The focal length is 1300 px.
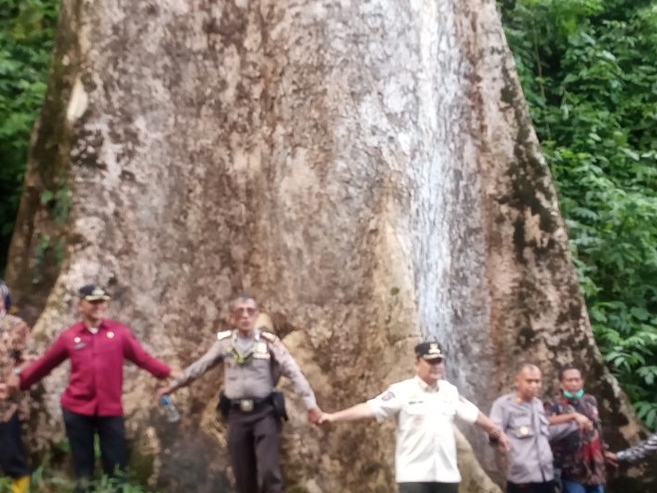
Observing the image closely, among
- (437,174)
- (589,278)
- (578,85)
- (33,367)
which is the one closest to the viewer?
(33,367)

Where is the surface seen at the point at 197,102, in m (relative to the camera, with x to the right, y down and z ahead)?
(-0.85, -0.94, 8.44)

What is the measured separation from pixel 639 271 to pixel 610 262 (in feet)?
0.83

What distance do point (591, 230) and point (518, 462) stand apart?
356 cm

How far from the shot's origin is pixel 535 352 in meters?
8.86

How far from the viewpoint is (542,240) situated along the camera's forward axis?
897 centimetres

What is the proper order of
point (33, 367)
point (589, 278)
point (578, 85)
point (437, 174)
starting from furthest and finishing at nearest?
point (578, 85), point (589, 278), point (437, 174), point (33, 367)

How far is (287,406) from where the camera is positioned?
7.81m

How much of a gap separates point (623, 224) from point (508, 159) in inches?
75.1

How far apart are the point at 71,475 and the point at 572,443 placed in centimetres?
310

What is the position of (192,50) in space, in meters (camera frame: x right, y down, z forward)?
(-0.89, -1.28, 8.48)

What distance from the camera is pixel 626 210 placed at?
10.5 m

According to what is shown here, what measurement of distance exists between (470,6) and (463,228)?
160 cm

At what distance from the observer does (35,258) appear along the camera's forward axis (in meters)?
8.40

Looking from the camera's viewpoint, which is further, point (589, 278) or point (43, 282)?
point (589, 278)

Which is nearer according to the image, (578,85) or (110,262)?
(110,262)

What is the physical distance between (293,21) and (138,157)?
4.33ft

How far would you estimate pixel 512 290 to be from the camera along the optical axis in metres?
8.97

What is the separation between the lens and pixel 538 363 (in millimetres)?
8848

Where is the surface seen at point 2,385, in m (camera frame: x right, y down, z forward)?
(-1.86, 0.79, 7.37)

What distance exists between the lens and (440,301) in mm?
8597

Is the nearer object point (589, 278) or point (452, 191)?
point (452, 191)

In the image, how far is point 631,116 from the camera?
1311cm
